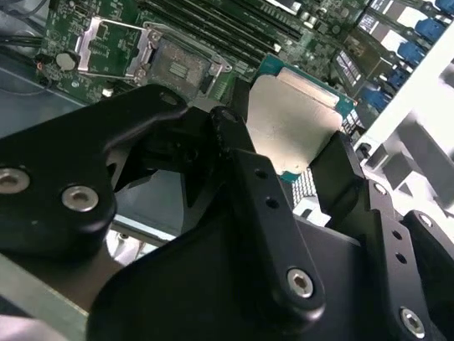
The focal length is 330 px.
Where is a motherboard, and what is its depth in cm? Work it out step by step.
Pixel: (183, 14)
Edges: (48, 20), (356, 20)
Apparent size = 356 - 48 = 308 px
Physical size ≈ 32.5 cm
Distance = focal length × physical size / apparent size = 330 × 32.5 / 308 = 34.8 cm
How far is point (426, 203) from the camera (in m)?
0.48
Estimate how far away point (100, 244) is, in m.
0.06
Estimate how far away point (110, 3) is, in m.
0.34
